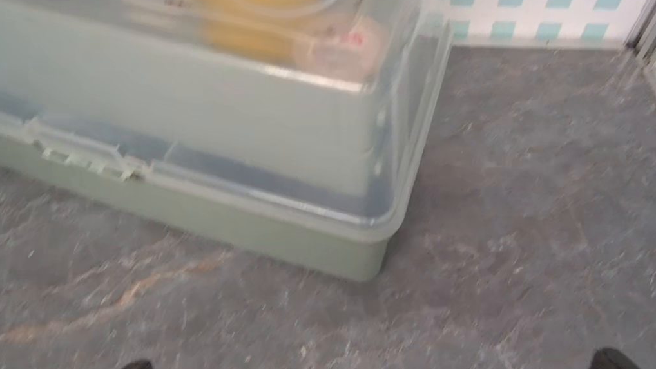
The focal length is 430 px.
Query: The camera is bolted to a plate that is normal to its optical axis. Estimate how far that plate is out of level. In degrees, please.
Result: 35°.
